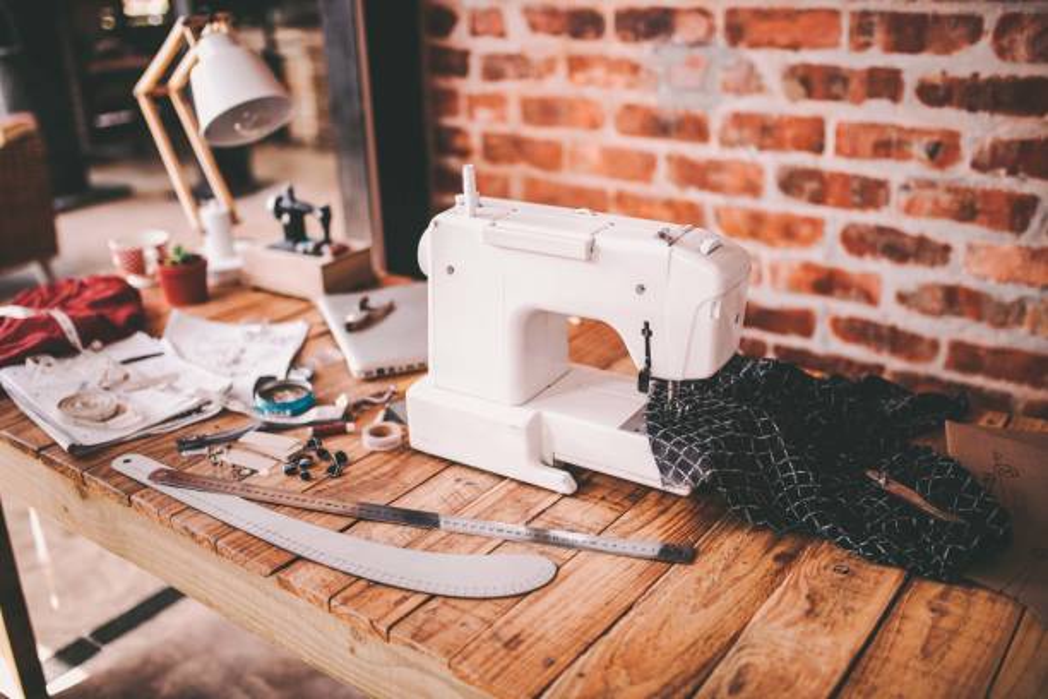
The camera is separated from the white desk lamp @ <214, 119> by 228 cm.
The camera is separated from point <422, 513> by 184 cm.
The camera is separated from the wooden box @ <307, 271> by 245 cm.
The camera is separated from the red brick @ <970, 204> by 227 cm.
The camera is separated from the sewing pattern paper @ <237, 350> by 227 cm.
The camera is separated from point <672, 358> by 181 cm.
